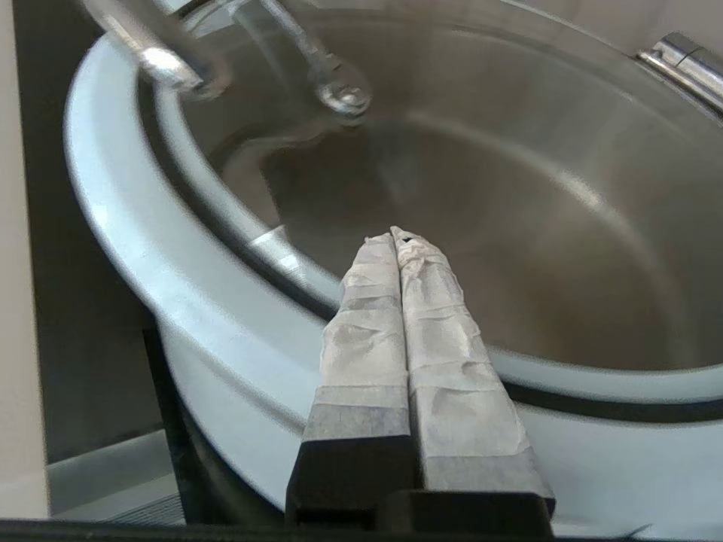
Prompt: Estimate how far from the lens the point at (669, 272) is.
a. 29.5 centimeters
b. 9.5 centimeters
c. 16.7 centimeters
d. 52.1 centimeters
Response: a

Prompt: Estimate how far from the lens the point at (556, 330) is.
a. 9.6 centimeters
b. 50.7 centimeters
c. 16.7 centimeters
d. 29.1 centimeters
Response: d

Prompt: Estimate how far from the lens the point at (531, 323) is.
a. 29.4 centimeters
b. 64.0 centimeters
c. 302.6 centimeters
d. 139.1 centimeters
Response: a

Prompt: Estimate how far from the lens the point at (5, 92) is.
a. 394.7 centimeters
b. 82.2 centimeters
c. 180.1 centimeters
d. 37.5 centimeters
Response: d

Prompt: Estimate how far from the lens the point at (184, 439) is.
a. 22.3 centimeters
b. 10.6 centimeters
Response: a

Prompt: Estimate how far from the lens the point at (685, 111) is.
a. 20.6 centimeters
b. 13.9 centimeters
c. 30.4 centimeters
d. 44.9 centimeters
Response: c

